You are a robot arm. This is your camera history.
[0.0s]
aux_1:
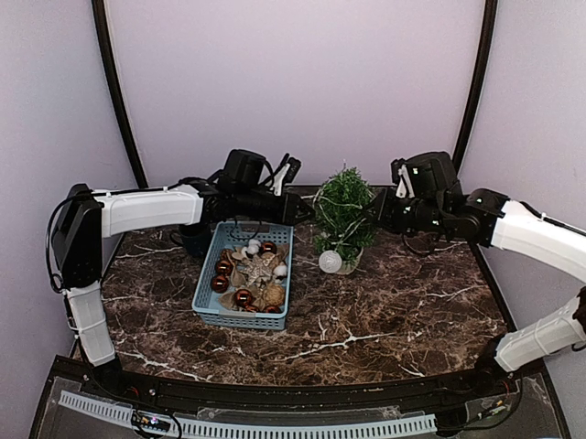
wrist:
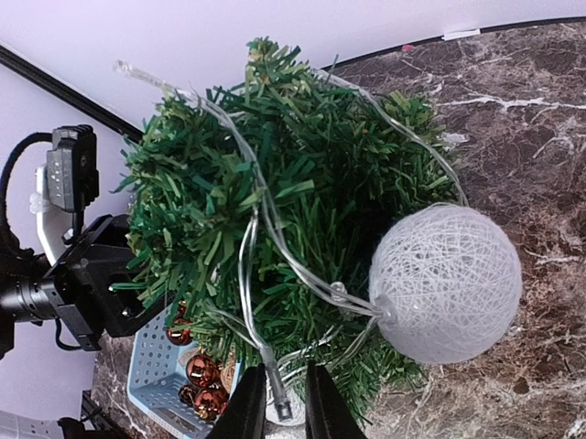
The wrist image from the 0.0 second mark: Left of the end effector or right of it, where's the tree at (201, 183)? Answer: Left.
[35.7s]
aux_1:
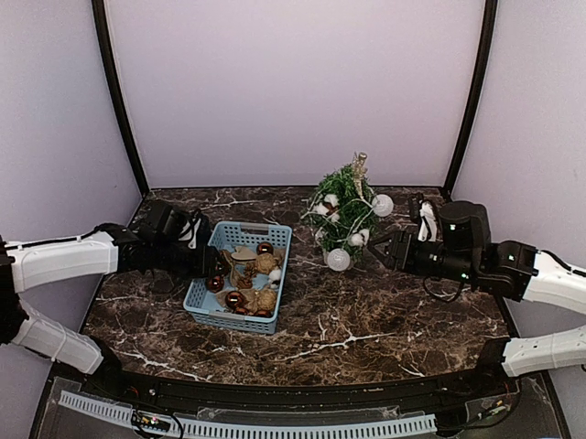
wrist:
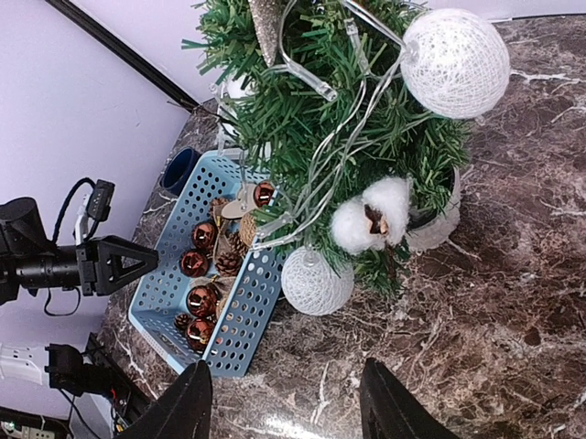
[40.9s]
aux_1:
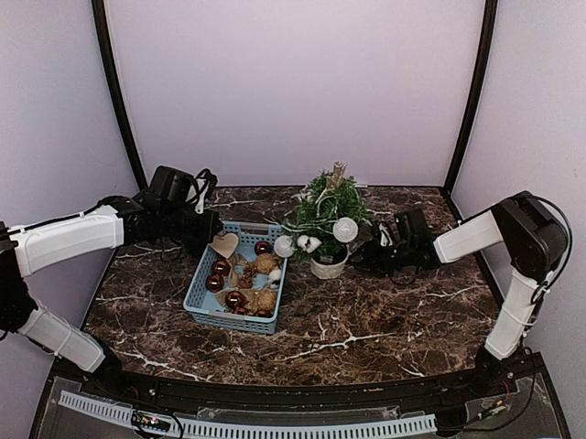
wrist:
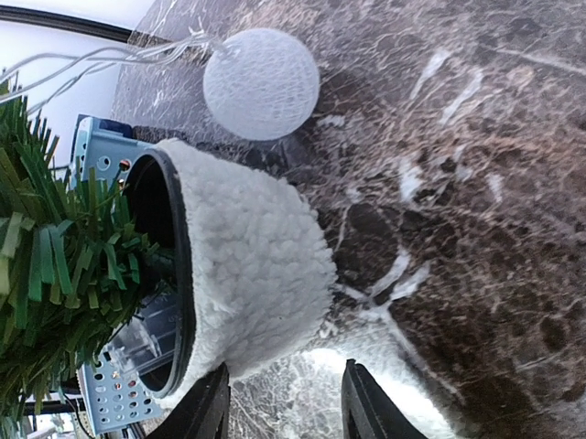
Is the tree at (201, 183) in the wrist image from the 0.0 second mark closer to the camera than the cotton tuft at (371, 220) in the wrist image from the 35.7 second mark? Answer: Yes.
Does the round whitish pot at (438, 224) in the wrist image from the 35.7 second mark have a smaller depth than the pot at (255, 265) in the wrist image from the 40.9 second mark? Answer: No.
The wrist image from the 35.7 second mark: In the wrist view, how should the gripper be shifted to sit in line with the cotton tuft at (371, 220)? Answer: Right 0.044m, then up 0.020m.
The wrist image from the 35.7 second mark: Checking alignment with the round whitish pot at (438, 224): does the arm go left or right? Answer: Right.
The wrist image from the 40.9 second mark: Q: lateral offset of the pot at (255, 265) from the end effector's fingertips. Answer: Left 0.009m.
